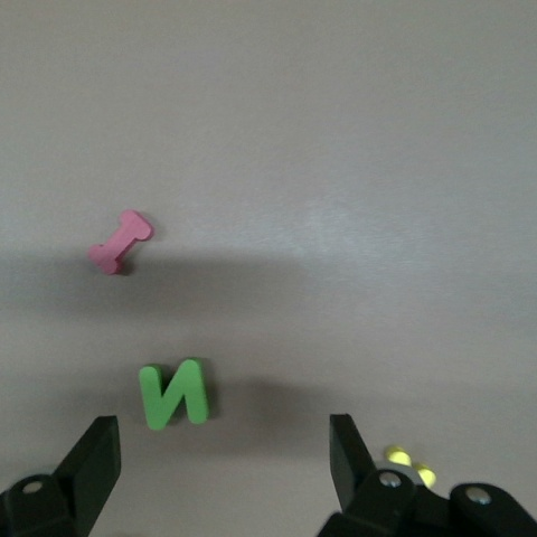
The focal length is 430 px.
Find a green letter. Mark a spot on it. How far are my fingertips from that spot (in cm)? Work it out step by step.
Where the fingertips would meet: pixel (224, 428), depth ~ 16.4 cm
Green letter: pixel (187, 385), depth ~ 21.2 cm
Ahead = object depth - fingertip depth = 21.2 - 16.4 = 4.8 cm
Right of the fingertips ~ -2.1 cm
Down from the fingertips ~ -0.3 cm
Total distance = sqrt(ahead**2 + right**2 + down**2) = sqrt(4.8**2 + (-2.1)**2 + (-0.3)**2) = 5.2 cm
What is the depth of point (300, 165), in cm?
21.6
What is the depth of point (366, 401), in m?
0.215
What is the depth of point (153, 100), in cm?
21.5
